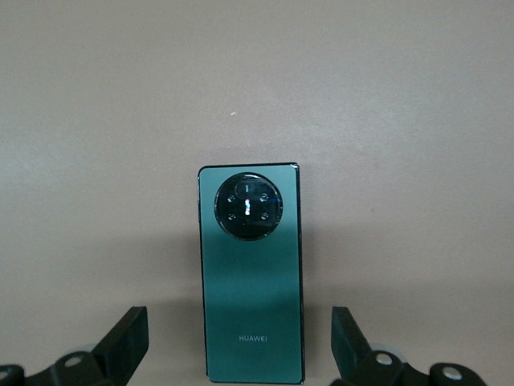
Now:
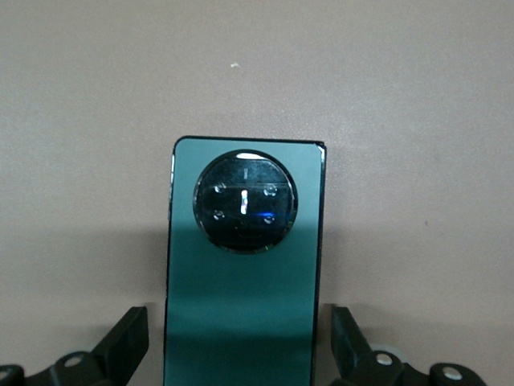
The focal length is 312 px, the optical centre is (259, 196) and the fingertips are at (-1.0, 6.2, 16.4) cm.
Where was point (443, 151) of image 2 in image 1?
[381, 160]
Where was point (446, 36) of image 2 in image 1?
[376, 80]
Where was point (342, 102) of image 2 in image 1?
[309, 132]
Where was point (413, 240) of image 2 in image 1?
[364, 222]
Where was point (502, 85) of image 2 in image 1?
[417, 111]
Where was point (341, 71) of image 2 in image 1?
[306, 110]
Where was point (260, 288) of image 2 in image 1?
[262, 263]
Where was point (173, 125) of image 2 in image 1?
[195, 157]
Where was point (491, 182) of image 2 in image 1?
[415, 178]
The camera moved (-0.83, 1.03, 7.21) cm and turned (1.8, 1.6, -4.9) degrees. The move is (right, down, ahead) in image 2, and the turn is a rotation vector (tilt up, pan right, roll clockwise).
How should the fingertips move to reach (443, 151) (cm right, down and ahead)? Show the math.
In image 1: (381, 160)
Lens distortion: small
Without the rotation = (381, 160) rotated by (-1.8, -1.6, 4.9) degrees = (373, 180)
Parallax in x = 373 - 443 = -70 px
Pixels from centre = 373 - 259 = 114 px
Depth = (focal length * move right - pixels from centre * move ahead) / parallax = (312 * (-0.83) - 114 * 7.21) / (-70) = (-258.96 - 821.94) / (-70) = -1080.9 / (-70) = 15.4 cm
Right of the camera = (x - centre x) * depth / focal length = (443 - 259) * 15.4 / 312 = 9.1 cm
Down from the camera = (y - centre y) * depth / focal length = (151 - 196) * 15.4 / 312 = -2.2 cm
From the fingertips = (right, down, depth) - fingertips = (9.1, -2.2, 15.4) - (-1.0, 6.2, 16.4) = (10.1, -8.4, -1.0) cm
Between the fingers? no
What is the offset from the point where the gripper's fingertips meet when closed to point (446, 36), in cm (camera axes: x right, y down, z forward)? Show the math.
In image 1: (376, 80)
Lens distortion: small
Without the rotation = (376, 80) rotated by (-1.8, -1.6, 4.9) degrees = (374, 102)
Parallax in x = 374 - 446 = -72 px
Pixels from centre = 374 - 259 = 115 px
Depth = (focal length * move right - pixels from centre * move ahead) / parallax = (312 * (-0.83) - 115 * 7.21) / (-72) = (-258.96 - 829.15) / (-72) = -1088.11 / (-72) = 15.1 cm
Right of the camera = (x - centre x) * depth / focal length = (446 - 259) * 15.1 / 312 = 9.1 cm
Down from the camera = (y - centre y) * depth / focal length = (36 - 196) * 15.1 / 312 = -7.7 cm
From the fingertips = (right, down, depth) - fingertips = (9.1, -7.7, 15.1) - (-1.0, 6.2, 16.4) = (10.1, -13.9, -1.3) cm
Between the fingers? no
